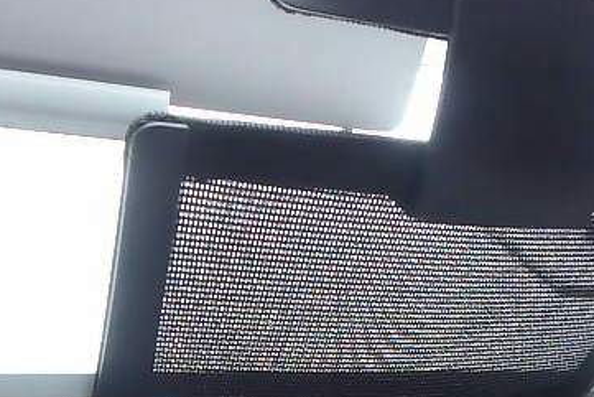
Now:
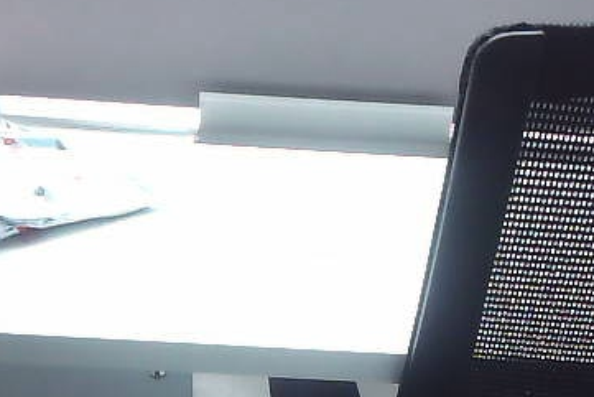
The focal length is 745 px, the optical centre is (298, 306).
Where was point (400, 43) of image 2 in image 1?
[111, 22]
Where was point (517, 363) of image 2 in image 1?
[191, 376]
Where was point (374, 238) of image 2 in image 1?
[77, 238]
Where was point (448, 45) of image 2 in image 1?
[159, 28]
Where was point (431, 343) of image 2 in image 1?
[116, 366]
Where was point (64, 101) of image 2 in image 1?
out of view
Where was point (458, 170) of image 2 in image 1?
[127, 225]
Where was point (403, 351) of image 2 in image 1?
[92, 372]
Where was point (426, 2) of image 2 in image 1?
out of view
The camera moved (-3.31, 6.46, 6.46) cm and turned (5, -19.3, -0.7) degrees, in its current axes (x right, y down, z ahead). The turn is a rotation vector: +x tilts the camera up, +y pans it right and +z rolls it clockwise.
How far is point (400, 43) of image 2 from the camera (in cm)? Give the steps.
Same point in image 1: (111, 22)
Lens distortion: small
Without the rotation = (111, 22) rotated by (-5, 19.3, 0.7) degrees = (371, 100)
Shift in y = 100 - 43 = 57 px
Pixels from centre = 100 - 306 = -206 px
Depth = (focal length * move down - pixels from centre * move ahead) / shift = (745 * 6.46 - (-206) * 6.46) / 57 = (4812.7 - (-1330.76)) / 57 = 6143.46 / 57 = 107.8 cm
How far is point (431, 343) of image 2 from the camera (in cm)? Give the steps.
Same point in image 1: (116, 366)
Lens distortion: small
Without the rotation = (116, 366) rotated by (-5, 19.3, 0.7) degrees = (369, 430)
Shift in y = 430 - 343 = 87 px
Pixels from centre = 430 - 306 = 124 px
Depth = (focal length * move down - pixels from centre * move ahead) / shift = (745 * 6.46 - 124 * 6.46) / 87 = (4812.7 - 801.04) / 87 = 4011.66 / 87 = 46.1 cm
